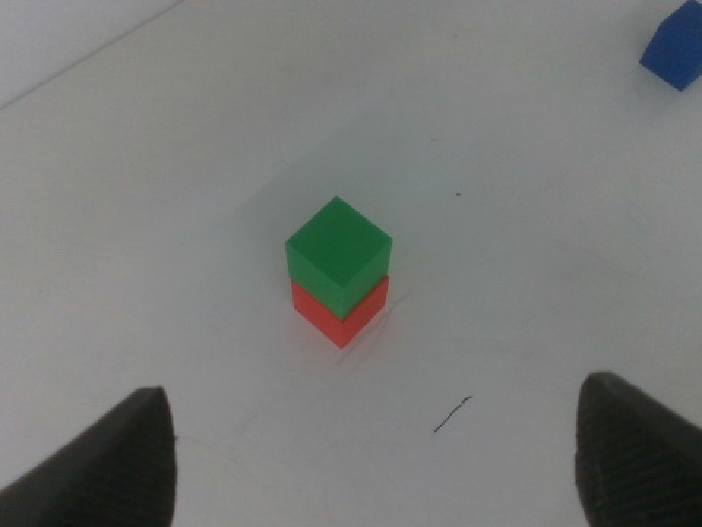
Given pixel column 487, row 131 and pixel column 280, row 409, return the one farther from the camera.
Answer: pixel column 487, row 131
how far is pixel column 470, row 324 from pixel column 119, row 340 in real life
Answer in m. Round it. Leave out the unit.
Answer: 0.27
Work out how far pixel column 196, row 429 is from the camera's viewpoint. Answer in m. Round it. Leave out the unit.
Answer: 0.47
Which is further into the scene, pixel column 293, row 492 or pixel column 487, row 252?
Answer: pixel column 487, row 252
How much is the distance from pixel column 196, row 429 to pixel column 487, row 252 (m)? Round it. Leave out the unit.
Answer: 0.26
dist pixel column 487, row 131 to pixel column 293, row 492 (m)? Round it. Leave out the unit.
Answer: 0.36
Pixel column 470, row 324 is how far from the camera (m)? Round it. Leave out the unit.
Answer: 0.51
